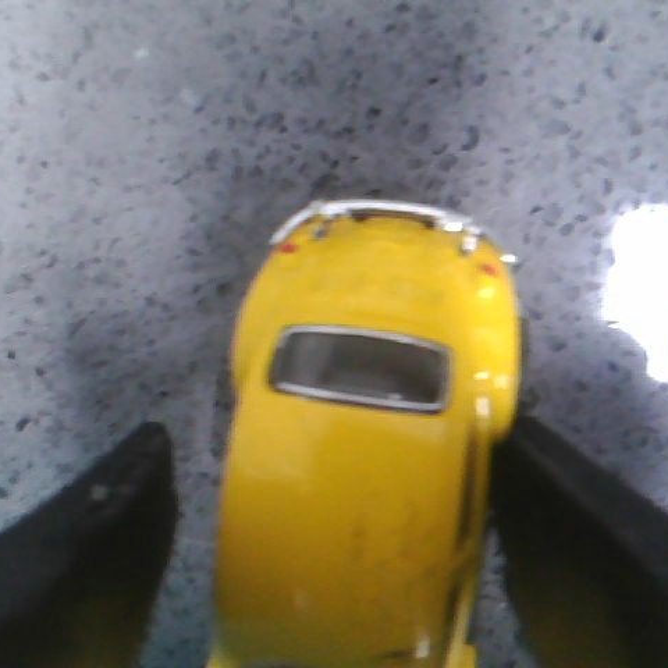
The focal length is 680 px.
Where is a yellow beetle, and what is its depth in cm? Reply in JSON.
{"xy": [375, 365], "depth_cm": 9.4}
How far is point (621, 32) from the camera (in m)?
0.11
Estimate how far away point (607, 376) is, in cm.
11.6
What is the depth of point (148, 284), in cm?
13.1
